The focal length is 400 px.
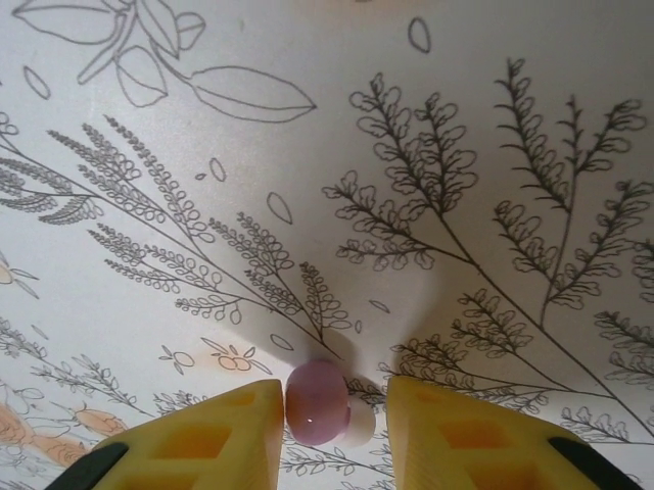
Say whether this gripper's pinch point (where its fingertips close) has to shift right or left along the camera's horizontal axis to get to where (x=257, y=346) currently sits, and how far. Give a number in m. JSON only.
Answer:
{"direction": "left", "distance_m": 0.019}

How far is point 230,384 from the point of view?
0.358ft

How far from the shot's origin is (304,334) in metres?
0.093

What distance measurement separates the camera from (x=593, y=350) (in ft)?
0.264

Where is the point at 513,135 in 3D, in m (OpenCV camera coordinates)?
(0.028, -0.017, 0.060)

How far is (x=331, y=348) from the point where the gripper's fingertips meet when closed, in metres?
0.011

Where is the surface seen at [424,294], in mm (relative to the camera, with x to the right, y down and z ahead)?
(19, 10, 80)

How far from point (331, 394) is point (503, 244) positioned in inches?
1.89

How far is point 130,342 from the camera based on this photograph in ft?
0.351

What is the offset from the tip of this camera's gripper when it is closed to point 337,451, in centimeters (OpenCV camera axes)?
(0.1, 2.6, 2.5)

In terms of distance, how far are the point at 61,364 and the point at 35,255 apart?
44mm

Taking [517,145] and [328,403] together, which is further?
[328,403]

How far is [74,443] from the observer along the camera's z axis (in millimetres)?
150

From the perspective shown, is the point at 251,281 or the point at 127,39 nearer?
the point at 127,39

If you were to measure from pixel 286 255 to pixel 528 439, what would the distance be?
0.173 ft

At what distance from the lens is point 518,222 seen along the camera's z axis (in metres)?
0.068

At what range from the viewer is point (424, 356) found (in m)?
0.090

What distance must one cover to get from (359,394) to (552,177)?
69mm

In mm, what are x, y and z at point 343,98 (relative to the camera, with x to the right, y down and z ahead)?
(2, -23, 62)

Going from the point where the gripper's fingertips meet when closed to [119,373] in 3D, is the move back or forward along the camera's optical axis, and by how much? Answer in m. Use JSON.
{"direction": "forward", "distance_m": 0.023}

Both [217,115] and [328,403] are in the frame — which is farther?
[328,403]

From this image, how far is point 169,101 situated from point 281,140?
0.020 metres

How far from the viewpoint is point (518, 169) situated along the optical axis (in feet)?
0.206

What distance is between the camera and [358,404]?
0.101 metres
